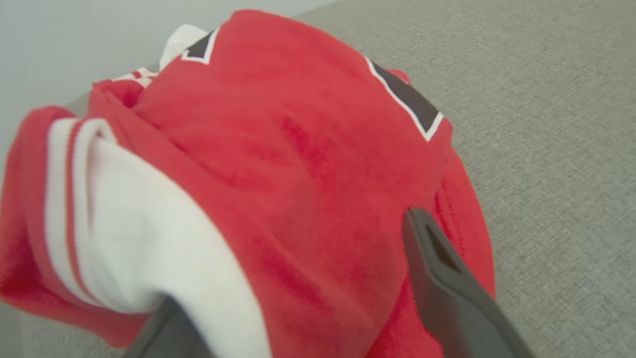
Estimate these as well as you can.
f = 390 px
point (515, 270) z distance from camera:
171 mm
point (469, 98) z distance from camera:
260 mm
point (578, 46) z distance from camera:
293 mm
point (50, 61) z distance from camera:
563 mm
